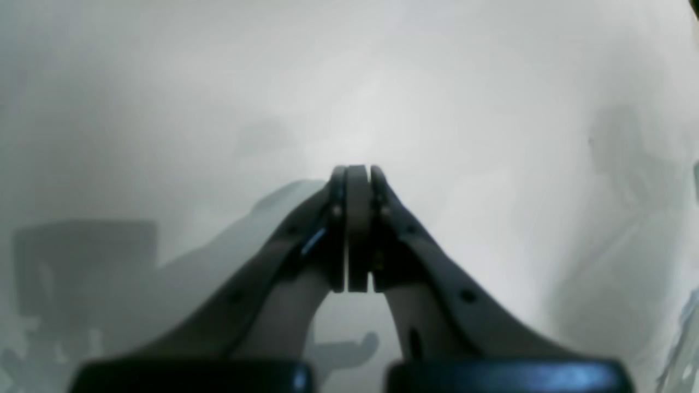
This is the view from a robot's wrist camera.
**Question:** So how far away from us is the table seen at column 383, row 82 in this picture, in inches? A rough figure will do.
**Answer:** 6 in

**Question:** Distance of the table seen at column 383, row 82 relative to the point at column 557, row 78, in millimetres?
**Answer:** 104 mm

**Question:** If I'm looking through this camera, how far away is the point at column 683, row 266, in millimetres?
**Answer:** 201 mm

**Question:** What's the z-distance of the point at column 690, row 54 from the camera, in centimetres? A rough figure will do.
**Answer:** 19 cm

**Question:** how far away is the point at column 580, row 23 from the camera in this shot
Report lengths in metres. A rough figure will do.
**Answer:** 0.17 m

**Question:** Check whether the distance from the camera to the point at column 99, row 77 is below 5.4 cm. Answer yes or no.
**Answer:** No

